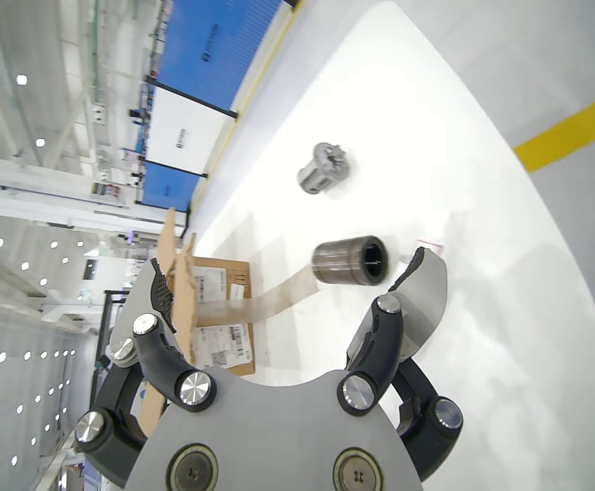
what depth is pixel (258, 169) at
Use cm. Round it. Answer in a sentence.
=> Pixel (258, 169) lies at roughly 57 centimetres from the camera.
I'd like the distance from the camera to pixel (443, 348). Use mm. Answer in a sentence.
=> The range from the camera to pixel (443, 348) is 182 millimetres.
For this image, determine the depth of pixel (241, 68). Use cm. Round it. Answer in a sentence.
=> Relative to the camera, pixel (241, 68) sits at a depth of 250 centimetres.
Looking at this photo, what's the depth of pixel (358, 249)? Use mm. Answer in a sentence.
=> Along the camera's viewing axis, pixel (358, 249) is 209 millimetres out.
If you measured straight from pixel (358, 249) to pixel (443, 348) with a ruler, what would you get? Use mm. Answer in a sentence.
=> Pixel (358, 249) and pixel (443, 348) sit about 110 millimetres from each other.
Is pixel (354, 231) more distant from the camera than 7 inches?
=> Yep.
